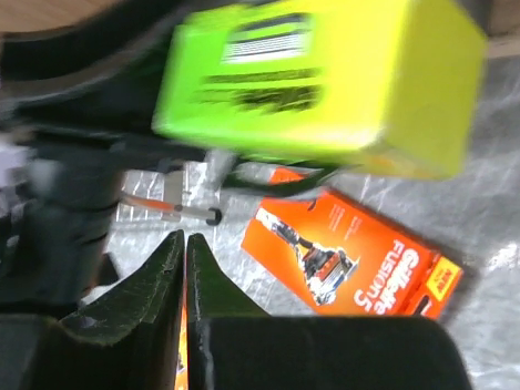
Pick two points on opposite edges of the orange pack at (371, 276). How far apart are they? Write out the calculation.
True size ≈ 19.5 cm
Opposite edges: (257, 211), (439, 315)
Apparent size = √((439 - 257)² + (315 - 211)²) = 210 px
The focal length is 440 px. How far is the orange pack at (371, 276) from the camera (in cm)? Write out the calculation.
Distance = focal length · true size / apparent size = 440 · 19.5 / 210 = 40.9 cm
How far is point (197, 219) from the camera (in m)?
0.575
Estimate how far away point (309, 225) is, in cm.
41.0
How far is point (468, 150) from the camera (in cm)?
33.5
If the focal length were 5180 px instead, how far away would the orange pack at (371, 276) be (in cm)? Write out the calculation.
Distance = focal length · true size / apparent size = 5180 · 19.5 / 210 = 481.0 cm
